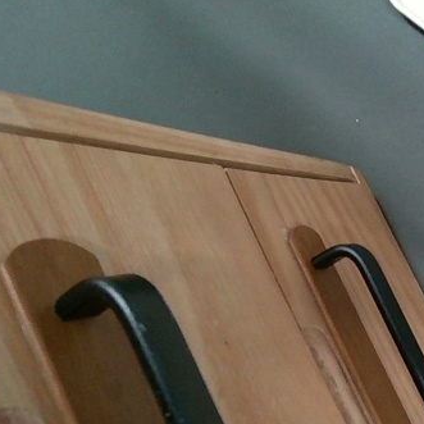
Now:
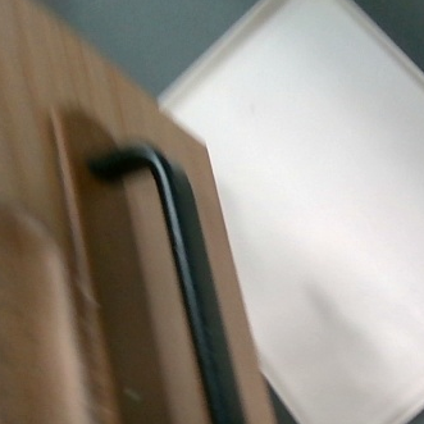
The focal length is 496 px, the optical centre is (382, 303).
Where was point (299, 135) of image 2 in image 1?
out of view
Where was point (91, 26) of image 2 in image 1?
out of view
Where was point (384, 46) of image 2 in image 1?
out of view
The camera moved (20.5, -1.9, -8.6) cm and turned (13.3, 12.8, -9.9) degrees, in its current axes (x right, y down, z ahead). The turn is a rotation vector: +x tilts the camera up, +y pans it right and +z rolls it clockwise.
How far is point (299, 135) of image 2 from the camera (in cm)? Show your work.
In image 1: out of view, so can't triangulate
Estimated depth ≈ 46.0 cm
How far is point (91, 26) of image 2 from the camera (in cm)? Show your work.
In image 1: out of view, so can't triangulate
Estimated depth ≈ 53.5 cm
